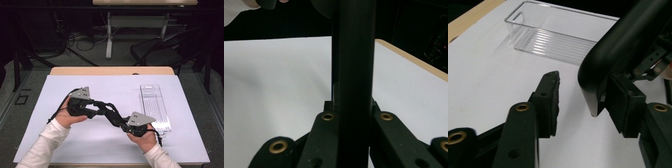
the surface at column 459, row 12 z distance from camera (centimetres) = 85.6
range to the tray at column 551, row 34 (centimetres) = 30.7
measured depth of the surface at column 636, row 148 (centimetres) = 23.3
